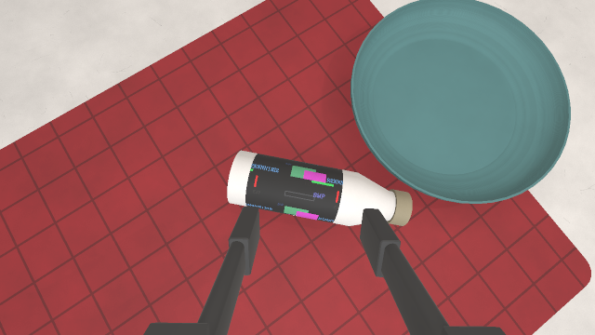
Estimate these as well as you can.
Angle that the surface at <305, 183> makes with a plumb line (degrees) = 83
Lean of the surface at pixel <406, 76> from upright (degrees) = 90
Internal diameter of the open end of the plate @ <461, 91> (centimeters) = 20.5
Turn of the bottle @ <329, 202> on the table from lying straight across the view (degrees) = 11
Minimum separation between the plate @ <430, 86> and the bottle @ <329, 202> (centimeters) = 0.7
